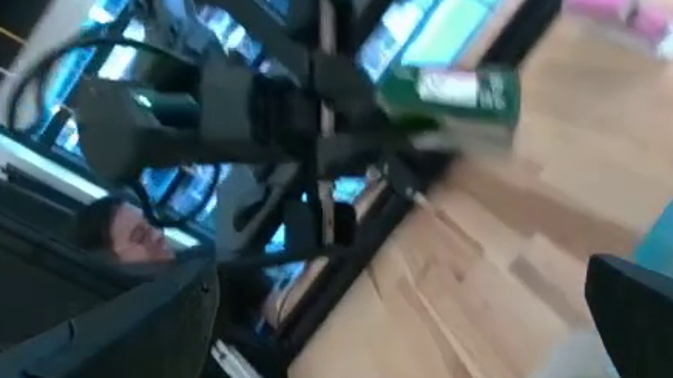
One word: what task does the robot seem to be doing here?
Manipulation

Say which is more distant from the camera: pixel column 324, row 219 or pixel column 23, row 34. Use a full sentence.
Depth comparison of pixel column 324, row 219 and pixel column 23, row 34: the farther is pixel column 23, row 34.

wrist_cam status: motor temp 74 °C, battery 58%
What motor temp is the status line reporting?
74 °C

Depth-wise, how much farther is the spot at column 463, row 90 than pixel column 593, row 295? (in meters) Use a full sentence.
How much farther the spot at column 463, row 90 is than pixel column 593, row 295 from the camera: 0.184 metres.

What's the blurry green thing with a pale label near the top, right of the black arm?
It looks like a green container, maybe a can or a box, with a whitish label.

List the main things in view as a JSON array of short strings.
["black robot arm", "green object with pale label", "wooden tabletop", "person", "black gripper fingers", "black cable", "pink item", "teal item"]

